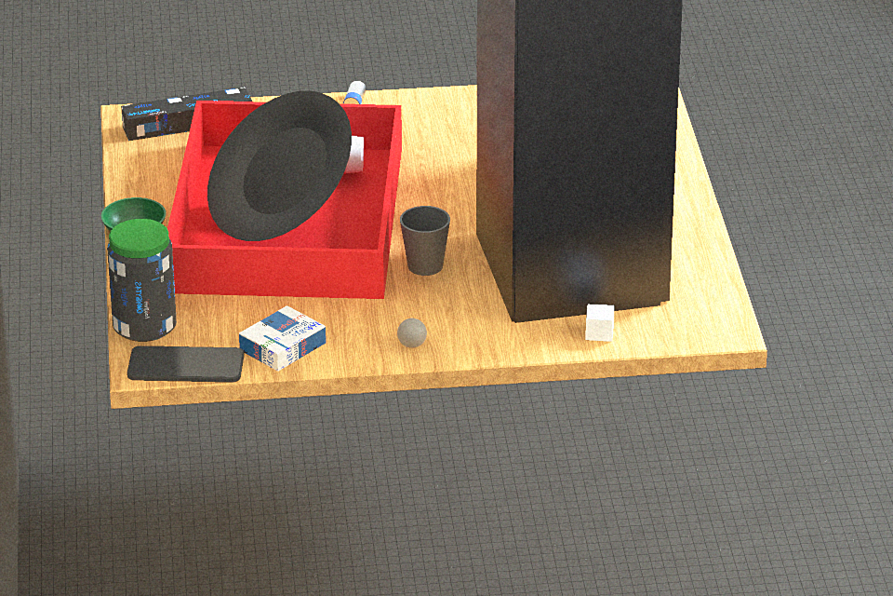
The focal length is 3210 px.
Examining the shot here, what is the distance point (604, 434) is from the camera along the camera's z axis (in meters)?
5.254

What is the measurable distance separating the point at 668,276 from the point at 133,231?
2.381 ft

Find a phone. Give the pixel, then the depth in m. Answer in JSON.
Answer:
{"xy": [185, 363], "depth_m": 4.254}

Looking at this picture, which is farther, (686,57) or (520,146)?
(686,57)

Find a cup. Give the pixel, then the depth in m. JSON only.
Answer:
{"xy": [425, 238], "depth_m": 4.402}

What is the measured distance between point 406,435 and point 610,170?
111.7cm

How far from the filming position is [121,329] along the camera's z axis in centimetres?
430.6

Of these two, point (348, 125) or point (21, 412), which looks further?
point (21, 412)

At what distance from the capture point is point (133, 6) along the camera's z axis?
6484 mm

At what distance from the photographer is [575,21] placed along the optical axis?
161.82 inches

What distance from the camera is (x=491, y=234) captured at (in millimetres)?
4421

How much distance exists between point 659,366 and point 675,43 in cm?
43.9

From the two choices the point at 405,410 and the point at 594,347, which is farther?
the point at 405,410

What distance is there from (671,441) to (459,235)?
848 mm

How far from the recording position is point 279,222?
174.79 inches

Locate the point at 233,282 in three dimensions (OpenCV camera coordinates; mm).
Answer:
(-292, -21, 4394)

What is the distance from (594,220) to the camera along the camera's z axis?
428.3cm

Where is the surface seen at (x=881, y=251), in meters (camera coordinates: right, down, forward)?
(0.773, -0.082, 5.713)

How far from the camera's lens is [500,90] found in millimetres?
4239
